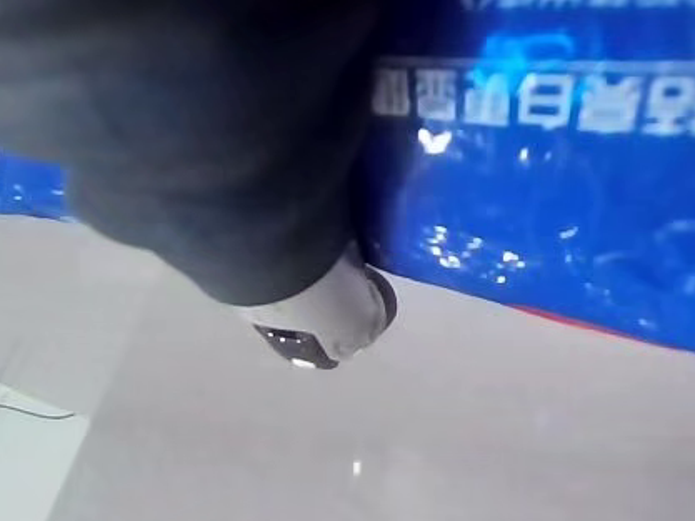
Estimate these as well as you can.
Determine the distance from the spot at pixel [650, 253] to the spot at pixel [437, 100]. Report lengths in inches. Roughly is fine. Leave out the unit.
2
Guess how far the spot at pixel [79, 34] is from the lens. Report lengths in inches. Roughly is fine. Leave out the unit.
2
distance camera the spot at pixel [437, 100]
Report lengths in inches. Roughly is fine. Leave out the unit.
4
